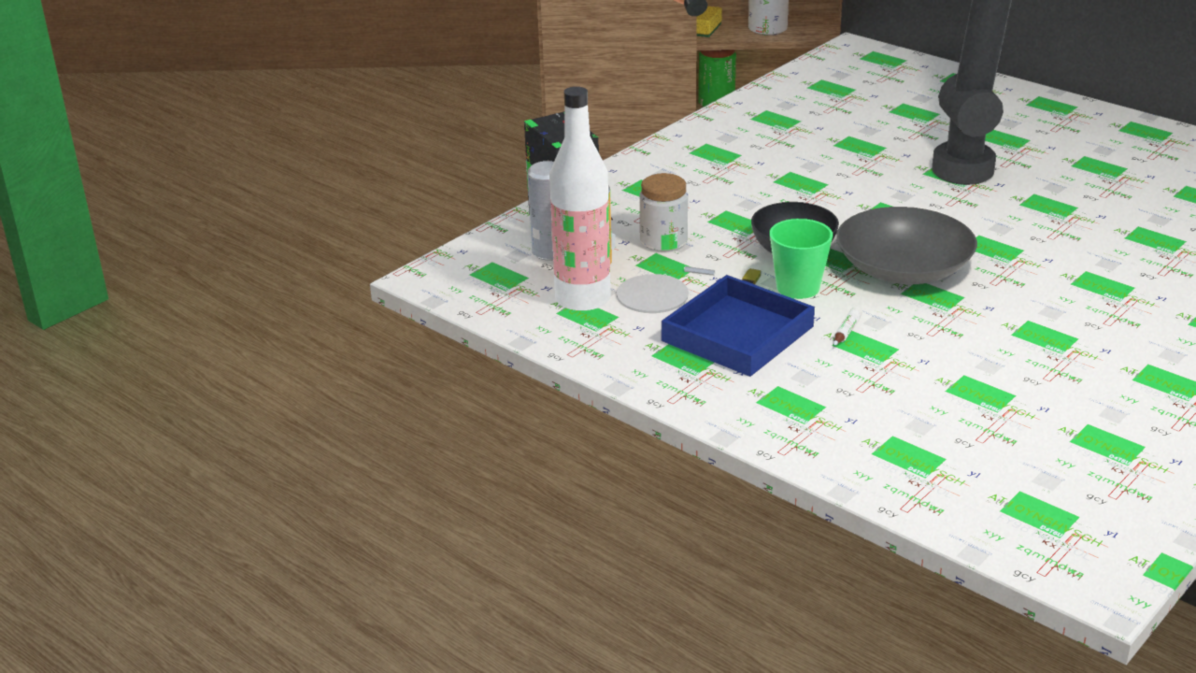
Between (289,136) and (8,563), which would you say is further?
(289,136)

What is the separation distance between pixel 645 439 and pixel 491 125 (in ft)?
5.676

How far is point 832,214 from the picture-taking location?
2189mm

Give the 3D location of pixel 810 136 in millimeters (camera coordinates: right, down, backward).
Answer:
(347, -327, -2516)

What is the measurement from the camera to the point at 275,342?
3788mm

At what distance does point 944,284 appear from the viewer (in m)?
2.107

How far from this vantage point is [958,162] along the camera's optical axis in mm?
2343

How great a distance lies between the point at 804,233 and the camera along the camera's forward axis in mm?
2103

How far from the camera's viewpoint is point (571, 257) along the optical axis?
2032mm

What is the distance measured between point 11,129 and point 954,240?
2.388 m

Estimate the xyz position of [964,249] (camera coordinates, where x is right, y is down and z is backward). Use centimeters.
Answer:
(50.8, -12.1, -213.3)

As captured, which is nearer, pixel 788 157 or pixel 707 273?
pixel 707 273

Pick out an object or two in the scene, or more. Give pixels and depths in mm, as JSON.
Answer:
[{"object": "jar", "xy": [663, 212], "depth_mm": 2163}, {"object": "bowl", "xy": [906, 244], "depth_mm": 2191}]

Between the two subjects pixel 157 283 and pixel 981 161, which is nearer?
pixel 981 161

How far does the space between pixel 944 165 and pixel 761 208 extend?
1.106 feet

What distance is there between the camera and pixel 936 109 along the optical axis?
2590 mm

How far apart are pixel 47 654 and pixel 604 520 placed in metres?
1.106

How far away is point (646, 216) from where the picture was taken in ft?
7.149
